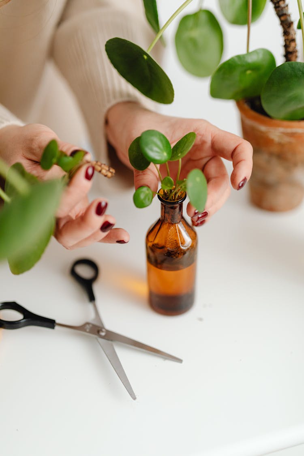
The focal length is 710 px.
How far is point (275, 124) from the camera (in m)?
0.722
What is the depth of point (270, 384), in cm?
65.3
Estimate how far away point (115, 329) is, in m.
0.699
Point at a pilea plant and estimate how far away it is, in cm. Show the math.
Pixel: (162, 155)
Edge pixels: (138, 136), (202, 210)
Apparent span = sqrt((202 - 138)**2 + (210 - 136)**2) = 98 px
Actual span ~ 8.0 cm
Distance = focal length * actual span / apparent span = 710 * 8.0 / 98 = 58.0 cm
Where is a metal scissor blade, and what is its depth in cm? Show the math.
Pixel: (139, 345)
Edge pixels: (105, 334), (182, 361)
Apparent span = sqrt((182 - 105)**2 + (361 - 334)**2) = 82 px
Actual span ~ 7.7 cm
Distance = focal length * actual span / apparent span = 710 * 7.7 / 82 = 66.7 cm
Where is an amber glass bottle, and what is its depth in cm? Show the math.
Pixel: (171, 260)
Edge pixels: (171, 201), (171, 314)
Apparent span = 314 - 201 = 113 px
Actual span ~ 10.7 cm
Distance = focal length * actual span / apparent span = 710 * 10.7 / 113 = 67.2 cm
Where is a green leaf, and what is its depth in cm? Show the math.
Pixel: (139, 69)
Edge pixels: (108, 39), (172, 101)
Apparent span = sqrt((172 - 108)**2 + (101 - 39)**2) = 89 px
Actual span ~ 8.2 cm
Distance = focal length * actual span / apparent span = 710 * 8.2 / 89 = 65.4 cm
